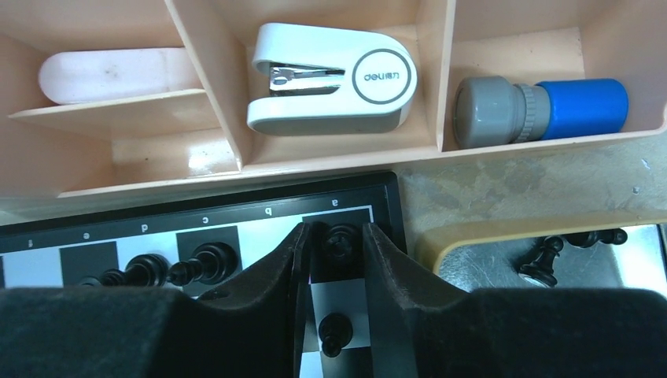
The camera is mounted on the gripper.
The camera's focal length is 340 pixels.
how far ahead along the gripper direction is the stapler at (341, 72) 3.1cm
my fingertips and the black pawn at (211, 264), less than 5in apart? yes
